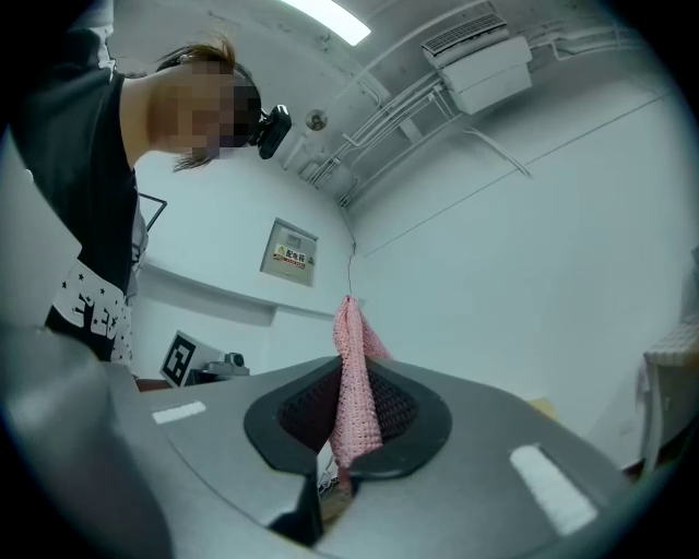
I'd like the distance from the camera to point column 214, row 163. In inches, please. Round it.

41 in.

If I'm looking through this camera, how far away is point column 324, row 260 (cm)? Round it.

158 cm.

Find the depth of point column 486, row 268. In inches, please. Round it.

34 in.

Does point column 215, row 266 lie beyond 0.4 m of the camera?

Yes.

